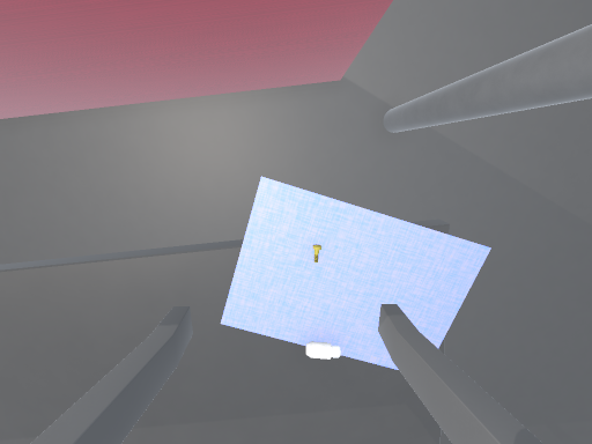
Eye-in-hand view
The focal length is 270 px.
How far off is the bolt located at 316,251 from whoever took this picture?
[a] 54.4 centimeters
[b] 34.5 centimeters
[b]
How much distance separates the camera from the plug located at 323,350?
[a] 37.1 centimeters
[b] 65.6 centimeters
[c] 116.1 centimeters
[a]
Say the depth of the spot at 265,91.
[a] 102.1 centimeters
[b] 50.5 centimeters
[a]
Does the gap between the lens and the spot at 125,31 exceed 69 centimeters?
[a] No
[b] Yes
[a]
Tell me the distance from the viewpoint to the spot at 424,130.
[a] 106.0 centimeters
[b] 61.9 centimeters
[a]
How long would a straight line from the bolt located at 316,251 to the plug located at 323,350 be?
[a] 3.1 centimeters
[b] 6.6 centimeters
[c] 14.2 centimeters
[c]
